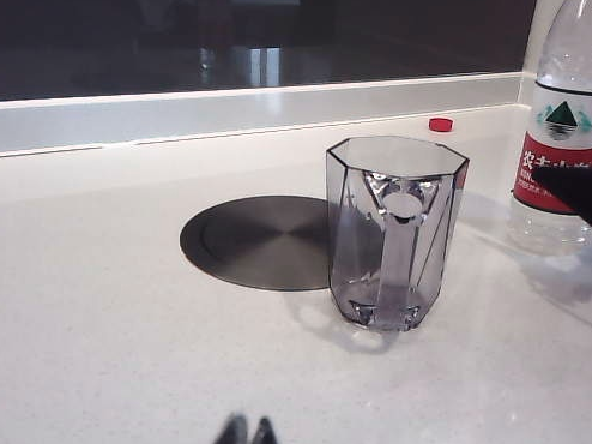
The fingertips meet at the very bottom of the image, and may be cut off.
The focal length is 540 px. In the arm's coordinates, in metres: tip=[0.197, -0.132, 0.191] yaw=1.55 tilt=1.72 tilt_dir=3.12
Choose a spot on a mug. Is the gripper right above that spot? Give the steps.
Mug: pixel (393, 231)
Spot straight below the gripper: below the picture
Error right in the picture ≈ 0.057 m
Error up in the picture ≈ 0.203 m
Picture right, in the arm's axes = (cos(yaw), sin(yaw)) = (cos(1.55), sin(1.55)) = (0.021, 1.000)
Picture up, in the arm's axes = (-sin(yaw), cos(yaw)) = (-1.000, 0.021)
Move = error right * picture right + error up * picture up = 0.057 * (0.021, 1.000) + 0.203 * (-1.000, 0.021) = (-0.202, 0.061) m
New position = tip + move = (0.197, -0.132) + (-0.202, 0.061) = (-0.005, -0.071) m
Length of the move = sqrt((-0.202)^2 + 0.061^2) = 0.211 m
Lined up (within 0.02 m)? 0.211 >= 0.02, so no
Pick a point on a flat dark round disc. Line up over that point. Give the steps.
Flat dark round disc: pixel (258, 243)
Spot straight below the gripper: below the picture
Error right in the picture ≈ -0.030 m
Error up in the picture ≈ 0.321 m
Picture right, in the arm's axes = (cos(yaw), sin(yaw)) = (cos(1.55), sin(1.55)) = (0.021, 1.000)
Picture up, in the arm's axes = (-sin(yaw), cos(yaw)) = (-1.000, 0.021)
Move = error right * picture right + error up * picture up = -0.030 * (0.021, 1.000) + 0.321 * (-1.000, 0.021) = (-0.322, -0.023) m
New position = tip + move = (0.197, -0.132) + (-0.322, -0.023) = (-0.125, -0.155) m
Length of the move = sqrt((-0.322)^2 + (-0.023)^2) = 0.323 m
Lined up before the move (within 0.02 m)? 0.323 >= 0.02, so no
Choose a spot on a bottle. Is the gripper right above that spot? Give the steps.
Bottle: pixel (581, 87)
Spot straight below the gripper: below the picture
Error right in the picture ≈ 0.192 m
Error up in the picture ≈ 0.300 m
Picture right, in the arm's axes = (cos(yaw), sin(yaw)) = (cos(1.55), sin(1.55)) = (0.021, 1.000)
Picture up, in the arm's axes = (-sin(yaw), cos(yaw)) = (-1.000, 0.021)
Move = error right * picture right + error up * picture up = 0.192 * (0.021, 1.000) + 0.300 * (-1.000, 0.021) = (-0.296, 0.198) m
New position = tip + move = (0.197, -0.132) + (-0.296, 0.198) = (-0.099, 0.066) m
Length of the move = sqrt((-0.296)^2 + 0.198^2) = 0.356 m
Lined up (within 0.02 m)? 0.356 >= 0.02, so no
